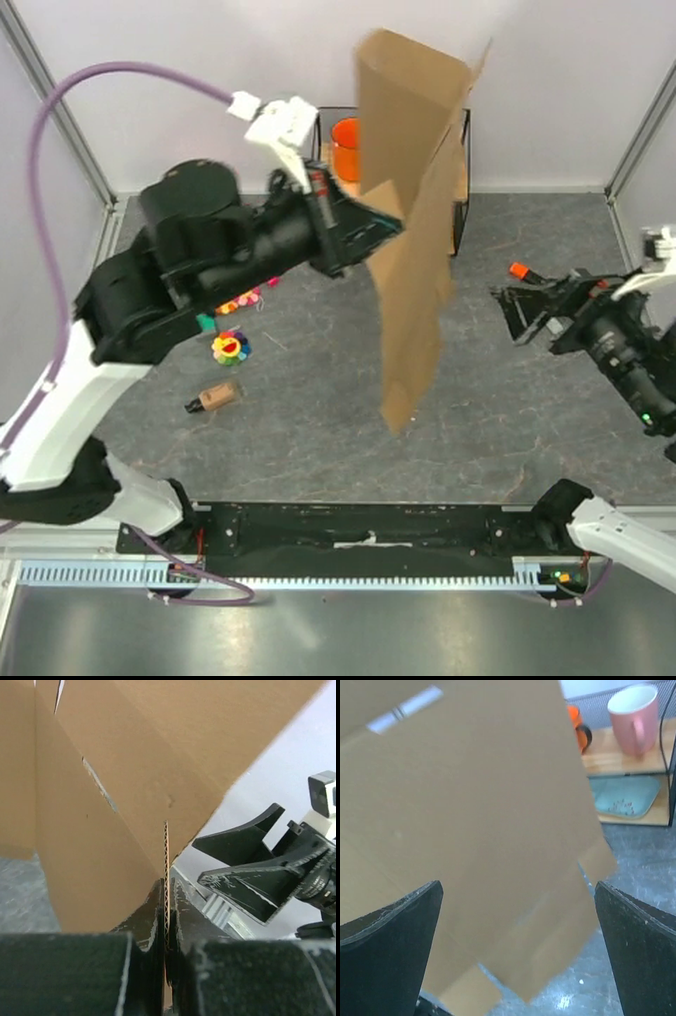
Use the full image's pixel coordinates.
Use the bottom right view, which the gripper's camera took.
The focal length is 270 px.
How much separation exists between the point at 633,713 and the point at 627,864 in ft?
0.993

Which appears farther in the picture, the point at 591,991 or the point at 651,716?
the point at 591,991

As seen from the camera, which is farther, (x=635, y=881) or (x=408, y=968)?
(x=635, y=881)

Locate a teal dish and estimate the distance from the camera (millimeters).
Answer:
(623,795), 665 millimeters

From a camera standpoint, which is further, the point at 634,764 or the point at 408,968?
the point at 634,764

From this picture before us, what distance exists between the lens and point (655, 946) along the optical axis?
0.081 meters

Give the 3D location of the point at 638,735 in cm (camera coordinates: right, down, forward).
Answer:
(22.2, -19.1, 45.2)

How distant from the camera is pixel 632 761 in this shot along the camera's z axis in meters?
0.523

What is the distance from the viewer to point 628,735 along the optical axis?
0.484 meters

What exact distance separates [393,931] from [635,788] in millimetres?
683

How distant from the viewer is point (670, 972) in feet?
0.239

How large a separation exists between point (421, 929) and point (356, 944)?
0.159 ft

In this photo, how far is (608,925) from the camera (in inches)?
4.82

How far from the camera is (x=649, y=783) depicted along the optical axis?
2.076ft

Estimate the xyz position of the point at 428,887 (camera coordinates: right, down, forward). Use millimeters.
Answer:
(-39, 19, 135)

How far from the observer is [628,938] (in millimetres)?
102

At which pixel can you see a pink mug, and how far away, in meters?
(635, 719), 0.448 meters

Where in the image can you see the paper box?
(460, 827)

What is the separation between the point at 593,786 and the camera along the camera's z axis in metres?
0.726

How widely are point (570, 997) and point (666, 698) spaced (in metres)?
0.588
